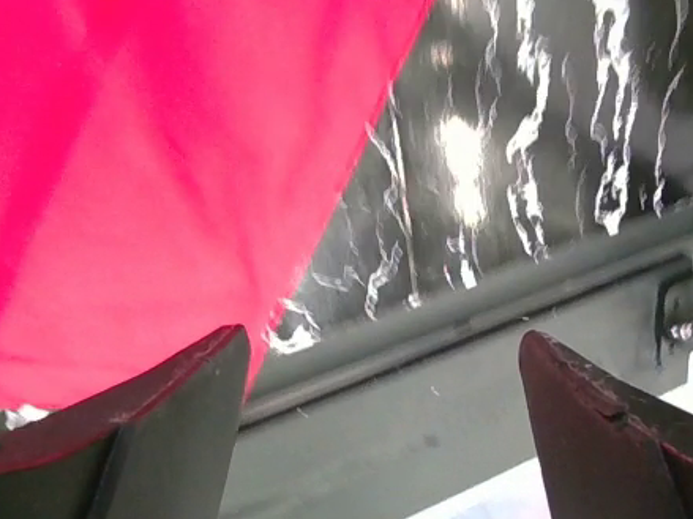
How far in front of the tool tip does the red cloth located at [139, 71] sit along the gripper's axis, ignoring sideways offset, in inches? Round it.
5 in.
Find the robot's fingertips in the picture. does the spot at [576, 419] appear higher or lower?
Lower.
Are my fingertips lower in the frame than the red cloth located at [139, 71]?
Yes.
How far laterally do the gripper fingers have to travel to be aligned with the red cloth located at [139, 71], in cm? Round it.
10 cm to the left.
